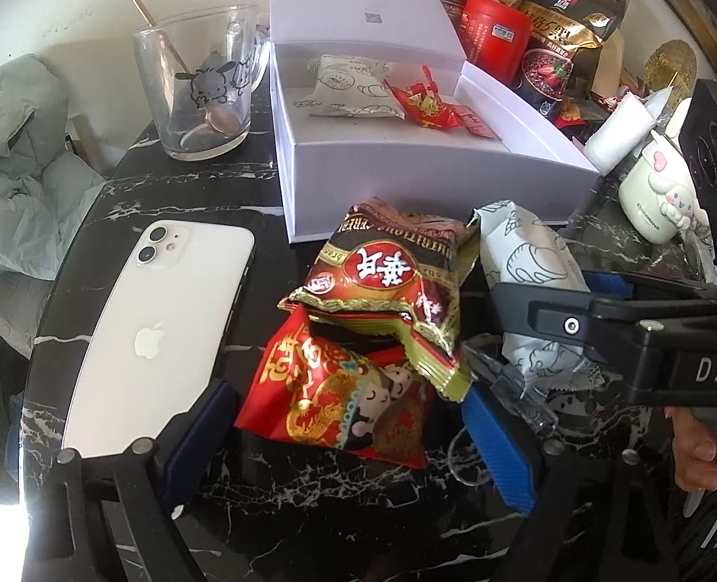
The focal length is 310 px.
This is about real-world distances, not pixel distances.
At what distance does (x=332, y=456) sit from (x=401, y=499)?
1.31 inches

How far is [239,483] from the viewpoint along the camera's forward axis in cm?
9.5

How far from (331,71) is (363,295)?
21.4 cm

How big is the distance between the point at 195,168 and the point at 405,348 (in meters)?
0.19

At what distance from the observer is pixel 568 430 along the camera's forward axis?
122 mm

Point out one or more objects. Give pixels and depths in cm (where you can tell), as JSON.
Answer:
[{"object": "round black marble table", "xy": [269, 479], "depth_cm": 9.9}, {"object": "grey-green padded jacket", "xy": [7, 165]}]

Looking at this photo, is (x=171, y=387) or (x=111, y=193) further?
(x=111, y=193)

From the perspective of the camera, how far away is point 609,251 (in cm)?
21.0

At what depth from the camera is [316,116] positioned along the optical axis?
0.759 feet

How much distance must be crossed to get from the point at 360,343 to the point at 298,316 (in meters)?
0.03

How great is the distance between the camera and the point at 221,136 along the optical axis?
18.0 cm

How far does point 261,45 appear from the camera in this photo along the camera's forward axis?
0.610ft

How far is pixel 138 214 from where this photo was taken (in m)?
0.16

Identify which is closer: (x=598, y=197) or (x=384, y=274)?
(x=384, y=274)

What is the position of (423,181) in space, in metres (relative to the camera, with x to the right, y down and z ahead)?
(0.033, -0.055, 0.144)

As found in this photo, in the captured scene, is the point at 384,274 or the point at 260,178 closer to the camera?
the point at 384,274

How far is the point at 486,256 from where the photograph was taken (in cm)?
12.9

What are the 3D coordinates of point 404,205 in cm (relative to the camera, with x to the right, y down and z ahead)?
(2.4, -4.5, 15.7)
